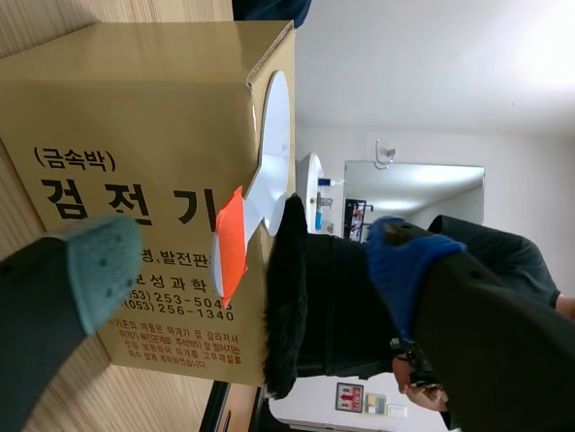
<question>How far does the camera sit from the point at [440, 180]?</question>
<answer>Measured from the camera, the point at [440, 180] is 7.9 feet away.</answer>
<question>Depth estimate for the orange handle seen at [229, 244], please.</question>
<answer>The orange handle seen at [229, 244] has a depth from the camera of 0.3 feet.</answer>
<question>Tell me the distance from the viewpoint to the point at [565, 116].</question>
<answer>The point at [565, 116] lies at roughly 6.1 feet from the camera.</answer>
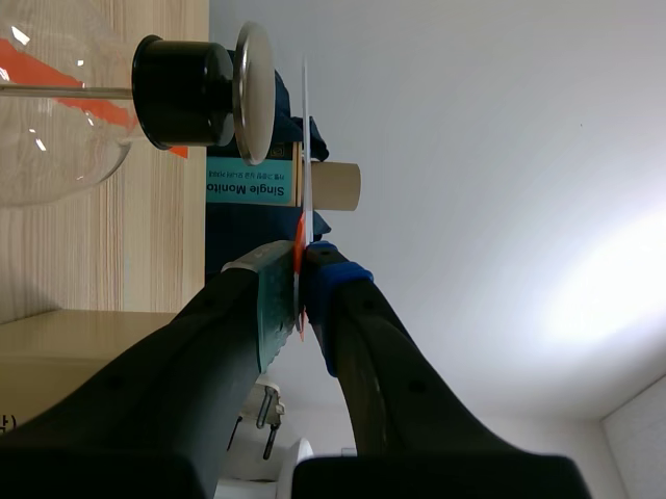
<question>How far does the camera sit from the cap seen at [255, 78]?</question>
<answer>Measured from the camera, the cap seen at [255, 78] is 0.5 feet away.</answer>
<question>Depth estimate for the point at [420, 266], please.</question>
<answer>The point at [420, 266] has a depth from the camera of 4.6 feet.</answer>
<question>Tell me the distance from the viewpoint to the point at [111, 50].</question>
<answer>The point at [111, 50] lies at roughly 1.0 feet from the camera.</answer>
